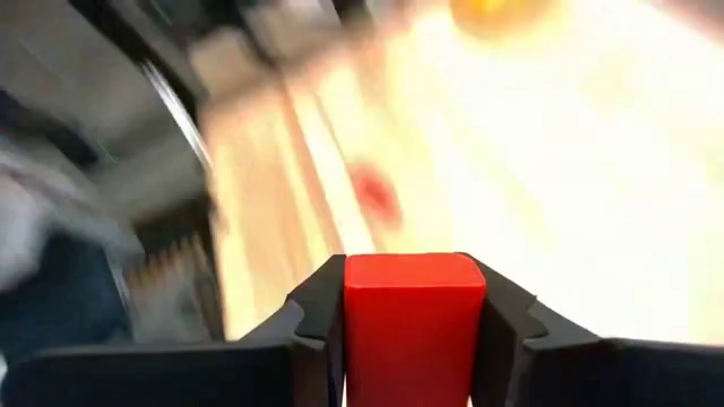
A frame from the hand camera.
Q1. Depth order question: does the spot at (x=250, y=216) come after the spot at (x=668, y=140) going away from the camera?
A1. yes

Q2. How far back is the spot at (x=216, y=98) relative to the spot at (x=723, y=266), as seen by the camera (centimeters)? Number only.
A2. 43.2

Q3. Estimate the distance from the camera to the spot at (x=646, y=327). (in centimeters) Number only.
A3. 32.4

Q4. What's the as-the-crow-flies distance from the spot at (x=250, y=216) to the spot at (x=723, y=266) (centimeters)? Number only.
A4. 55.9

